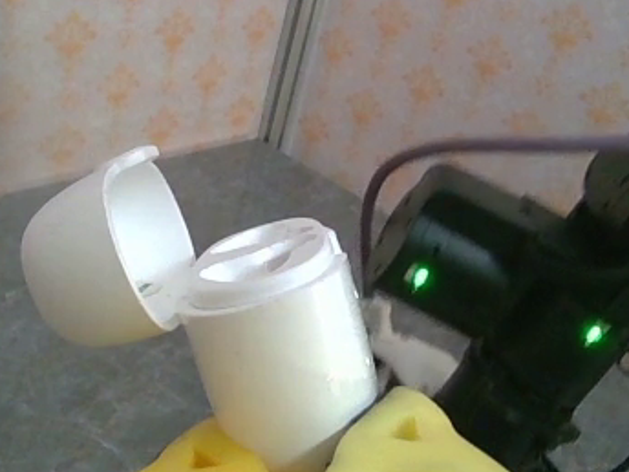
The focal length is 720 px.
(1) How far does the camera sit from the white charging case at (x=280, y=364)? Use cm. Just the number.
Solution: 7.8
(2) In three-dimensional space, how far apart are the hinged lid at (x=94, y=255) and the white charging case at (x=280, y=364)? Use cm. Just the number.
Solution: 2.3
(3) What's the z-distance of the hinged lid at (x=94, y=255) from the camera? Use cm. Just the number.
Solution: 7.7
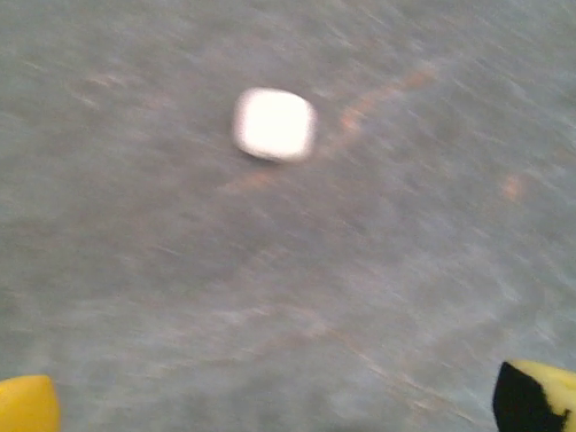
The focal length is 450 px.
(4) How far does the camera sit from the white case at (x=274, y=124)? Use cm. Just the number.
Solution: 28.4
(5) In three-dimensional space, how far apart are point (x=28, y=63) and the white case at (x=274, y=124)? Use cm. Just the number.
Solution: 18.7
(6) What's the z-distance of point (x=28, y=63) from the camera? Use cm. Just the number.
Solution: 31.3
